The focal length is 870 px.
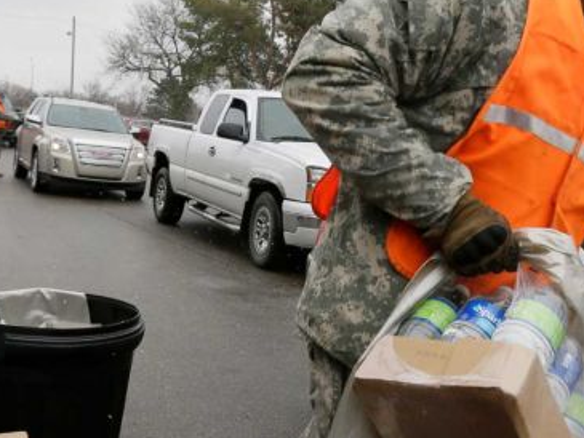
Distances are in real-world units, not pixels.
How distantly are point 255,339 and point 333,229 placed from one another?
4.40m

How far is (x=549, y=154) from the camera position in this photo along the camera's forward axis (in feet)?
5.70

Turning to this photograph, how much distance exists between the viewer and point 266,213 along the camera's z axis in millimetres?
9002

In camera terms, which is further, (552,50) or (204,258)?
(204,258)

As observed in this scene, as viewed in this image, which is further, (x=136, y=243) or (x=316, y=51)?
(x=136, y=243)

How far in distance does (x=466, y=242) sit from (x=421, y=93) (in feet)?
1.19

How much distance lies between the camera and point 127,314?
316 cm

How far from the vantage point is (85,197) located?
15.1m

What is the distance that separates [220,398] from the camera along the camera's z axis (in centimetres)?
477

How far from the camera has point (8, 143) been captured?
2896cm

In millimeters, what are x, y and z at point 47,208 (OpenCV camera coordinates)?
(-3515, -124, 12978)

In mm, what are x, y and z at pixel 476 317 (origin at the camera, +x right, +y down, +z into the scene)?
(327, 175, 1521)

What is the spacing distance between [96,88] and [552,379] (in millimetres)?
71978

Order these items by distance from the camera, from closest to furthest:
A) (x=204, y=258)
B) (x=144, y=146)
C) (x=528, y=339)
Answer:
(x=528, y=339) → (x=204, y=258) → (x=144, y=146)

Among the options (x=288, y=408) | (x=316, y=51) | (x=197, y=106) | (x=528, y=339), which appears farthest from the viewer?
(x=197, y=106)

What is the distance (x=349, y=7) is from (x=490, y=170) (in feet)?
1.38

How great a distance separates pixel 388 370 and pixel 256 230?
307 inches

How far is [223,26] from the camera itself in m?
42.4

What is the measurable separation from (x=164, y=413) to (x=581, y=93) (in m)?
3.27

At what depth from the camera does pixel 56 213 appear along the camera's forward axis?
1251 cm

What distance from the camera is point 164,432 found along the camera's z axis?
4.22 m

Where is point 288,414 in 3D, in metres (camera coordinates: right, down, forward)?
(-0.02, 1.04, 4.58)

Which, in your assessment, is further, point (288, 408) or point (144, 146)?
point (144, 146)
